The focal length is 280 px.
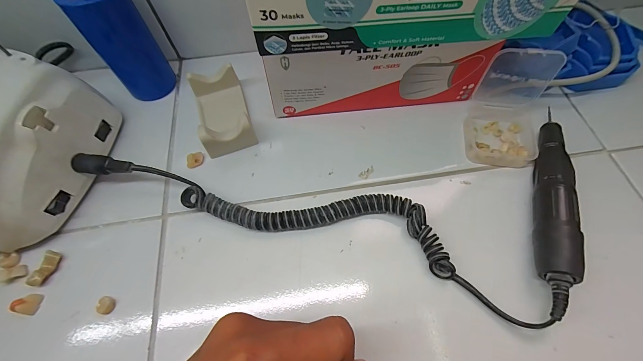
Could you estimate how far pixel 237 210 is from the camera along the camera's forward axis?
0.749 feet

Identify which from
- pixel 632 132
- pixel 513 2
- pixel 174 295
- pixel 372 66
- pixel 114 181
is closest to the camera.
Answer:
pixel 513 2

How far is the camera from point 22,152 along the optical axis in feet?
0.645

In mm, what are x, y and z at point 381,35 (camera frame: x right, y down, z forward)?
(41, -99, 192)

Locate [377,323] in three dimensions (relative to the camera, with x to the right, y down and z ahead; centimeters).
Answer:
(4.0, 10.2, 20.2)

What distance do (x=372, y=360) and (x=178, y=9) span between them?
366 millimetres

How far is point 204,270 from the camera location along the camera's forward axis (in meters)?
0.223

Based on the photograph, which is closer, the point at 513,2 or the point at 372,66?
the point at 513,2

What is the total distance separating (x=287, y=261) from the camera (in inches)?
8.78

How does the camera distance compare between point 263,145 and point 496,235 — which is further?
point 263,145

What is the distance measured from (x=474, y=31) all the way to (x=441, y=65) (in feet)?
0.164

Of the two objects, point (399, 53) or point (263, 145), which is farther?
point (263, 145)

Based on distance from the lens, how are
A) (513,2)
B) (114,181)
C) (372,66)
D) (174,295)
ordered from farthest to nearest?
1. (114,181)
2. (372,66)
3. (174,295)
4. (513,2)

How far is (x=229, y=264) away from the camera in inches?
8.81

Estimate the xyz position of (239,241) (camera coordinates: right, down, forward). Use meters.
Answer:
(-0.067, 0.050, 0.232)

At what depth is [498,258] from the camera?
0.222m

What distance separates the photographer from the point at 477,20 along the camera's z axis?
0.188m

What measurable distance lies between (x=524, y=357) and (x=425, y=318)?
6.6 centimetres

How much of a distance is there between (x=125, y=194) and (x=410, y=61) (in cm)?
27.8

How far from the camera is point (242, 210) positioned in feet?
0.748

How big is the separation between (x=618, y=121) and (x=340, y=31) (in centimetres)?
55.0

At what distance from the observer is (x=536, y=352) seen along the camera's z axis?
0.633ft

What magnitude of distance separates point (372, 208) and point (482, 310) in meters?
0.106
